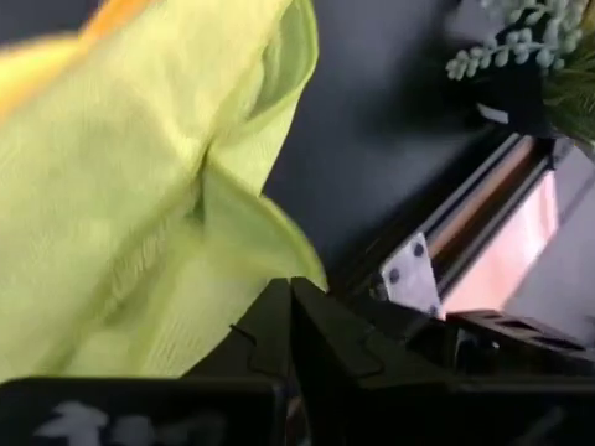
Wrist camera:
- How far off are the gripper fingertips from the green towel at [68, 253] in centimeters? Leave out the unit.
= 7.6
